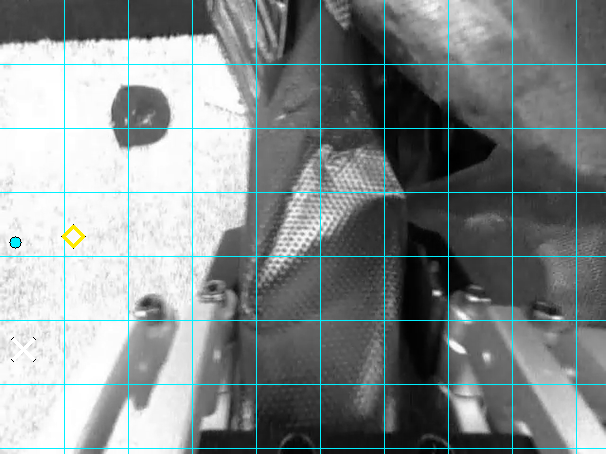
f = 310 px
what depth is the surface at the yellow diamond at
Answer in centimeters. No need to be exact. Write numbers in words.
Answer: Twenty-nine centimetres.
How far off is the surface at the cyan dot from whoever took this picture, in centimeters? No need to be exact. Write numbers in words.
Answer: Twenty-eight centimetres.
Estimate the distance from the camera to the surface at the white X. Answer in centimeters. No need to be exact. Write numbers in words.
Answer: Twenty-seven centimetres.
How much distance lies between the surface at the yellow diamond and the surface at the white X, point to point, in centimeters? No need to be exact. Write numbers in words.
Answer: Eight centimetres.
